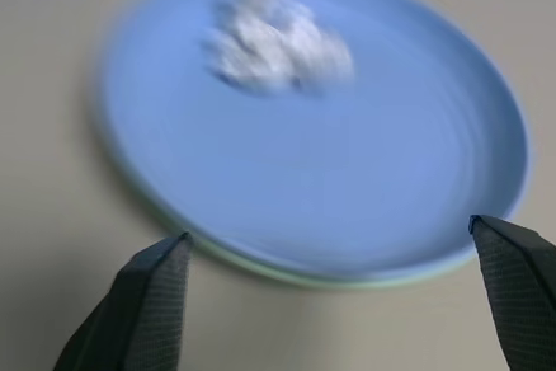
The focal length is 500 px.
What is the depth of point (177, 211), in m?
0.192
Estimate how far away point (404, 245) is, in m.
0.219
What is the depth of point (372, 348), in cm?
20.1
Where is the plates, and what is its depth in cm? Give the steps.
Position in the image: (401, 167)
Edge pixels: (101, 75), (527, 173)
Size in the image = sqrt((527 - 101)^2 + (173 - 75)^2) = 437 px
Actual size ≈ 19.9 cm
Distance from the camera = focal length * actual size / size in the image = 500 * 19.9 / 437 = 22.8 cm
